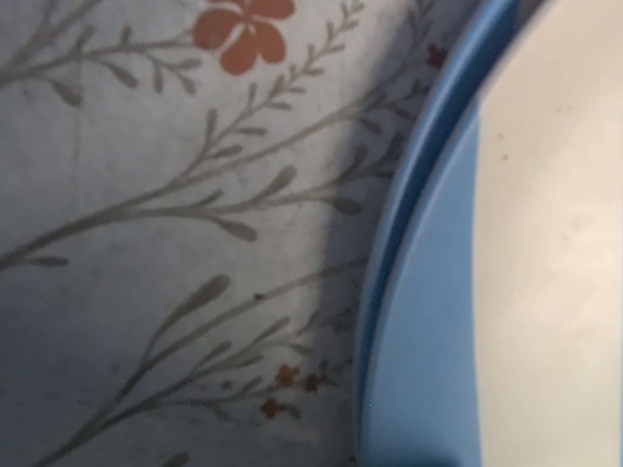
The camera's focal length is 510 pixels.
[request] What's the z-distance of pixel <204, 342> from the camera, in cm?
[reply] ~9.0 centimetres.
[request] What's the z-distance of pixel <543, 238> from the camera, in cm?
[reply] ~7.7 centimetres.
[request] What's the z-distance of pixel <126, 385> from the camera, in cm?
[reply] ~9.0 centimetres.
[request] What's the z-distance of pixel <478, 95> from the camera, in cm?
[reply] ~6.9 centimetres.
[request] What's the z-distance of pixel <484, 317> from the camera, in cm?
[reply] ~8.0 centimetres.
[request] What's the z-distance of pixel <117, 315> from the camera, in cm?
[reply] ~8.8 centimetres.
